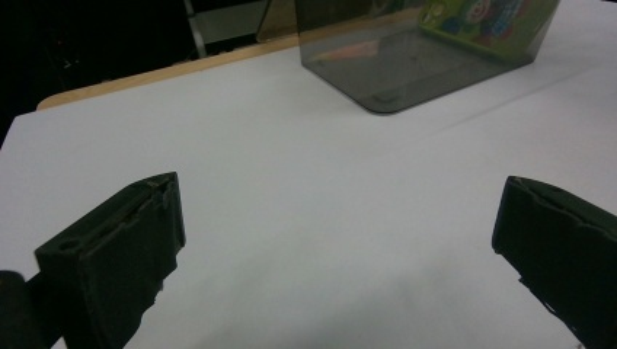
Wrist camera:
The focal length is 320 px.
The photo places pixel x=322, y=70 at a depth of 34.0 cm.
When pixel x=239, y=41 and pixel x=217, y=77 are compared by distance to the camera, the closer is pixel x=217, y=77.
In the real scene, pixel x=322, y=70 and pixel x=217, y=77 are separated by 12.7 cm, point to point.
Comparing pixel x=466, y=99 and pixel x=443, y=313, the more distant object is pixel x=466, y=99.
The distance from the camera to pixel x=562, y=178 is 21.4 cm.
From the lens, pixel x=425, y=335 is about 14.5 cm away.
